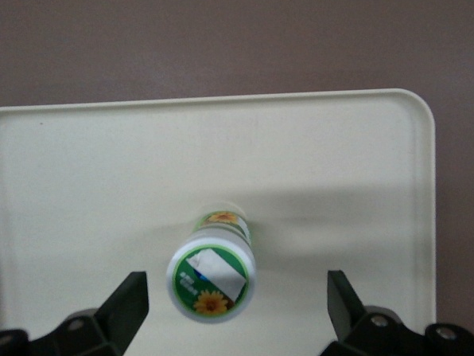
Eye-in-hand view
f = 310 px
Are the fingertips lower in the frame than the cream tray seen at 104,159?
yes
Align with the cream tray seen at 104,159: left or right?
left
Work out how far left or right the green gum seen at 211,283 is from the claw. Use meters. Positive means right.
-0.018
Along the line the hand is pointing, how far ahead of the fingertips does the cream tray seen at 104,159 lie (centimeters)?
11.0
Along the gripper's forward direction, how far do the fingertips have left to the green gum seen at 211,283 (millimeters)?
23
